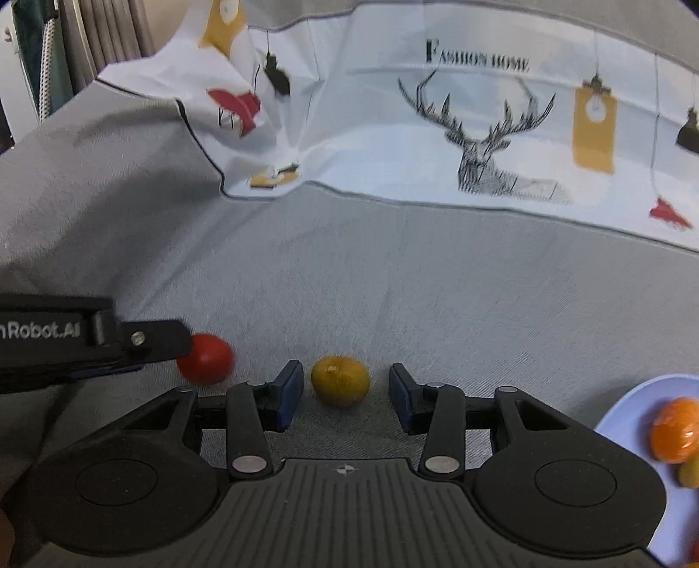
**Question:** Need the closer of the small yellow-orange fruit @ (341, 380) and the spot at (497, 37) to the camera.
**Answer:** Closer: the small yellow-orange fruit @ (341, 380)

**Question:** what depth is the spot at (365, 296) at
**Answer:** Roughly 21.4 centimeters from the viewpoint.

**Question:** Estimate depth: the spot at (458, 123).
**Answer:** The spot at (458, 123) sits about 34.5 centimeters away.

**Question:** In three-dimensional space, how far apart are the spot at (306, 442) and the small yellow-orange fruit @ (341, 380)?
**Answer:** I'd say 3.8 centimeters.

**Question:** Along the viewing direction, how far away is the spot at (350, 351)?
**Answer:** Maybe 18.7 centimeters.

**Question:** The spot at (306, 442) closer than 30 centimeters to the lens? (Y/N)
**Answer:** Y

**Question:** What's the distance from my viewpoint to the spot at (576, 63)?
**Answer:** I'd estimate 23.8 centimeters.

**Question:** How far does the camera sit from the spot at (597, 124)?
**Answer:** 27.0 centimeters or so.

